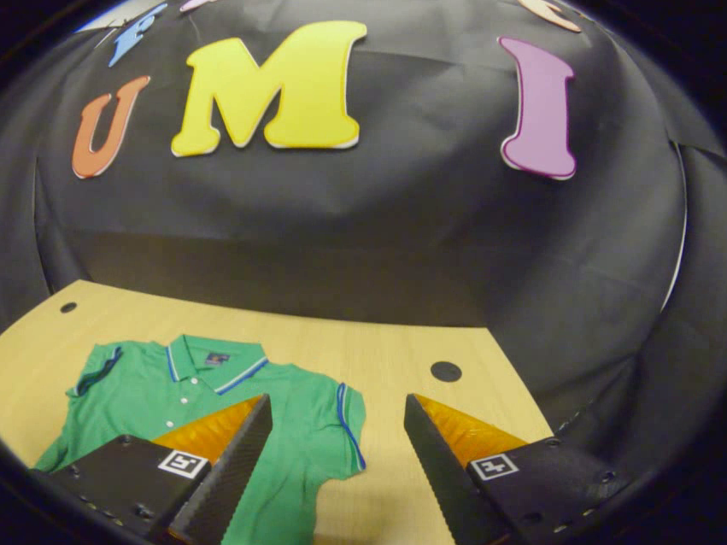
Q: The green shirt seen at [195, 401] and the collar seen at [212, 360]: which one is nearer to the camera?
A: the green shirt
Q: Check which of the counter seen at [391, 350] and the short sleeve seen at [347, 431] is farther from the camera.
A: the counter
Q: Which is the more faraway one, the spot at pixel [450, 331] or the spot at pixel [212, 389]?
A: the spot at pixel [450, 331]
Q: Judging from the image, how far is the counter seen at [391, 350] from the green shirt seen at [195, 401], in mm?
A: about 327 mm
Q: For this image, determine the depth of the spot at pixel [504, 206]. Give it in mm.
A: about 384 mm
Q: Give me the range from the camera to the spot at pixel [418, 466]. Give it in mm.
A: about 233 mm
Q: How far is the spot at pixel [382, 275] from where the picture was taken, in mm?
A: about 464 mm
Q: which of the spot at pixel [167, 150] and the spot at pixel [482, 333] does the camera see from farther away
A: the spot at pixel [482, 333]
